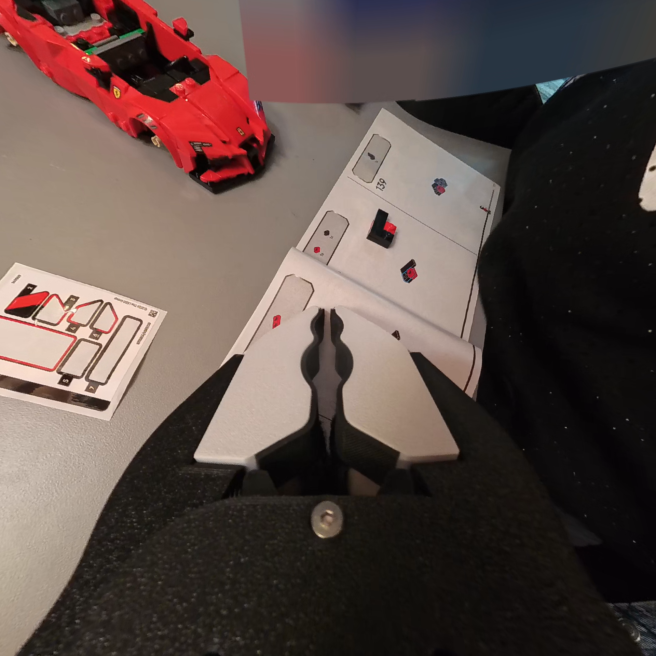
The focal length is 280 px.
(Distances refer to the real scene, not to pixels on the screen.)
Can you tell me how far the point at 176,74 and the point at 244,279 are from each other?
121mm

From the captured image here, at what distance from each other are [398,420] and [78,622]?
67 mm

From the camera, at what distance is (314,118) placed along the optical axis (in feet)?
0.687

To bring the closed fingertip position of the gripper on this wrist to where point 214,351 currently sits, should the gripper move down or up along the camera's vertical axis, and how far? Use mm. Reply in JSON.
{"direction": "down", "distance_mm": 20}

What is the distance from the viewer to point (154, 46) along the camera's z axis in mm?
168

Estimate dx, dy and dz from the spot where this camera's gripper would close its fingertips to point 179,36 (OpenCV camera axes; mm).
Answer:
(-85, -160, 15)

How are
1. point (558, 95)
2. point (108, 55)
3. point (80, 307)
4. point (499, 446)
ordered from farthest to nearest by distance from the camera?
point (558, 95) → point (108, 55) → point (80, 307) → point (499, 446)

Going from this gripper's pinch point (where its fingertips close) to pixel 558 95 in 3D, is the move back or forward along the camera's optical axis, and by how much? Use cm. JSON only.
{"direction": "forward", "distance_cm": 7.3}

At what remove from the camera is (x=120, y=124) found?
0.503 ft

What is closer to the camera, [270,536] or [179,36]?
[270,536]

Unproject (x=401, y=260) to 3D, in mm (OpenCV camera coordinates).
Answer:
(50, -47, 189)

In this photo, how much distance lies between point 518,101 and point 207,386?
370mm

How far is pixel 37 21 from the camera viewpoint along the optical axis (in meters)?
0.134

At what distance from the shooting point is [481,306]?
0.198m

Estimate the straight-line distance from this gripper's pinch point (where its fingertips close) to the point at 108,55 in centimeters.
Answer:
18.5

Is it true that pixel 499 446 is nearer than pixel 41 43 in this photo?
Yes

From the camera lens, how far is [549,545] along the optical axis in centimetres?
4.9

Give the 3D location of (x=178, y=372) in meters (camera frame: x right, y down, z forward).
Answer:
(-0.070, 0.021, 0.130)

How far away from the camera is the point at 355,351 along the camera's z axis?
9.7cm

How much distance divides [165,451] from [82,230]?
0.440ft

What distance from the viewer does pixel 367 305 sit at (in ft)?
0.511

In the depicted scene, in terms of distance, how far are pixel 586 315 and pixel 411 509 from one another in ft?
0.531

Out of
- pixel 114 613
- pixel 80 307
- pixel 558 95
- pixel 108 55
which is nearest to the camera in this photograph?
pixel 114 613

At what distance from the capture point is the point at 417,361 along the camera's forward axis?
91 millimetres

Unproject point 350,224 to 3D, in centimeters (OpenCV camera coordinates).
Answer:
(1.5, -7.0, 18.6)

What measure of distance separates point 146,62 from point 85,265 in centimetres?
13.8

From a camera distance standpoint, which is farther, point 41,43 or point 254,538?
point 41,43
